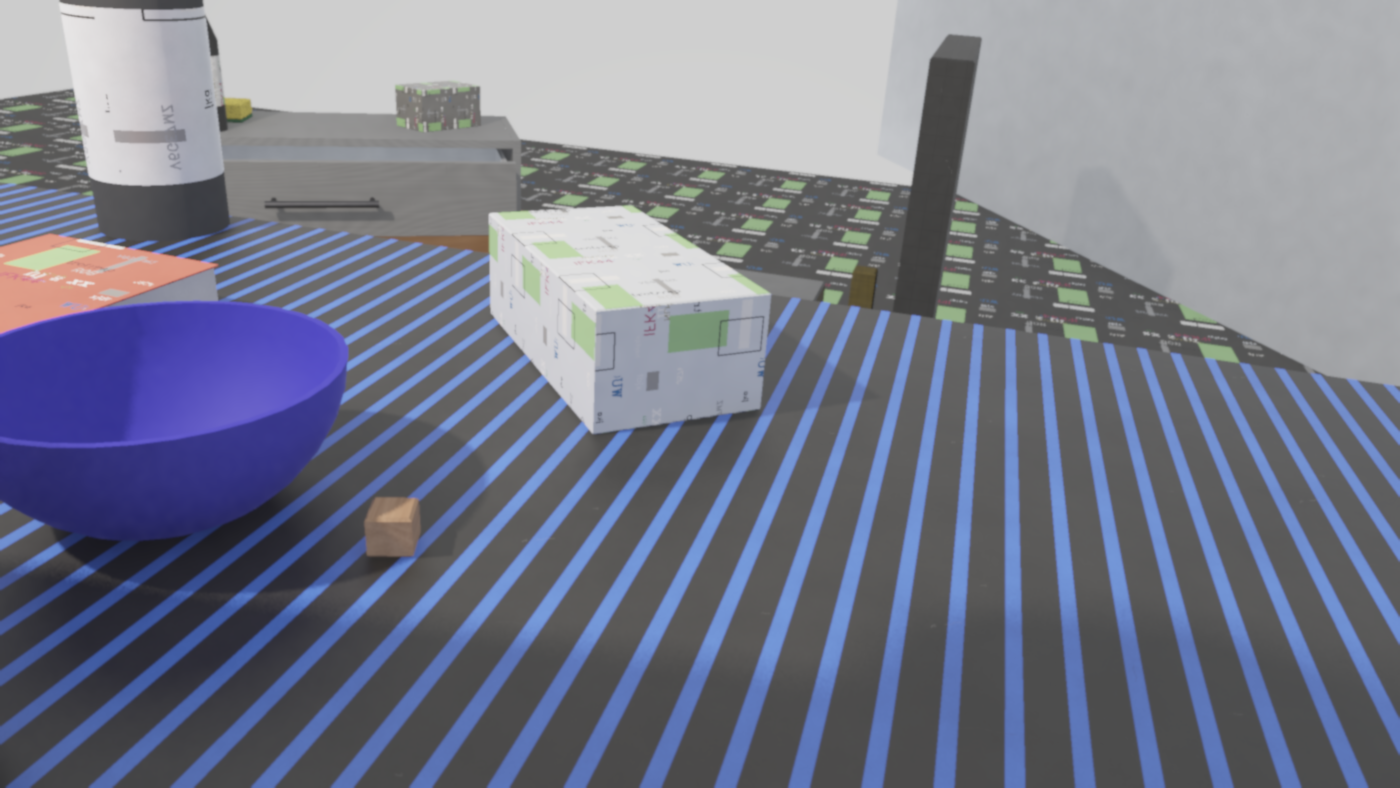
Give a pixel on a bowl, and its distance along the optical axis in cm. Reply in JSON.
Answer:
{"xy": [157, 396], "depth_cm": 45.9}

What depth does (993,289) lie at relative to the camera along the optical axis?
11.362ft

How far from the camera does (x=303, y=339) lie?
456 millimetres

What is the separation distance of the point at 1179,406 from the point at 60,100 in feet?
20.589

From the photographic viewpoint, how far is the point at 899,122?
5291mm

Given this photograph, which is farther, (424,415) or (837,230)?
(837,230)

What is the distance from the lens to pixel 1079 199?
12.901 feet

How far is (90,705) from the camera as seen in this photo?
314 mm

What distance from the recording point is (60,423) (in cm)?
43.1

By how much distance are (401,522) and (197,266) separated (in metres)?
0.307

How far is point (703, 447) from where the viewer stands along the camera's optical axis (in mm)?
498

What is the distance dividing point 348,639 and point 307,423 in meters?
0.084

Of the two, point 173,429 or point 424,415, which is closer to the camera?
point 173,429

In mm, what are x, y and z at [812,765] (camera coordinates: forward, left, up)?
(311, -34, -111)

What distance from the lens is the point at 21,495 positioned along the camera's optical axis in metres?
0.350

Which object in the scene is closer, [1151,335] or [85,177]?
[1151,335]

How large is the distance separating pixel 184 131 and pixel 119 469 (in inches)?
18.24

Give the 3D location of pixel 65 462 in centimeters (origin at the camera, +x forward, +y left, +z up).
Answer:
(33.8, 20.6, -2.2)
